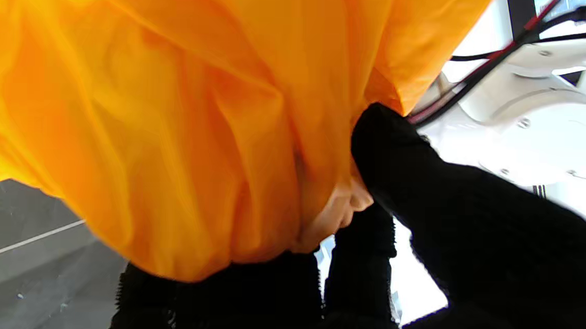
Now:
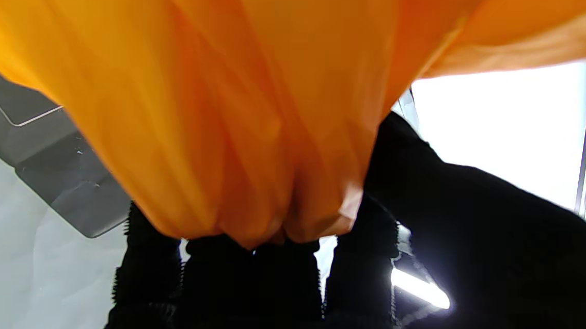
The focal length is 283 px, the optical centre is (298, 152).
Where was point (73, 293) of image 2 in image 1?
out of view
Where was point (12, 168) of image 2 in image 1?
out of view
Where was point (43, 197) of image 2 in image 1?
out of view
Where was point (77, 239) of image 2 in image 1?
out of view
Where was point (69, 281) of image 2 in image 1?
out of view
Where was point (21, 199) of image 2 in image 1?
out of view
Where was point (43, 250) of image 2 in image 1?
out of view
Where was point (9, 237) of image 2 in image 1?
out of view
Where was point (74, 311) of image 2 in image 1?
out of view
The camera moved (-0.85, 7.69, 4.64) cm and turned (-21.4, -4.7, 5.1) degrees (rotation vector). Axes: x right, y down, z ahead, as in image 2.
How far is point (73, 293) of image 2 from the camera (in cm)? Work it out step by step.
In image 1: out of view, so can't triangulate
Estimated depth ≈ 44.3 cm
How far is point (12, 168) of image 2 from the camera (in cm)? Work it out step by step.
In image 1: out of view, so can't triangulate
Estimated depth ≈ 38.2 cm
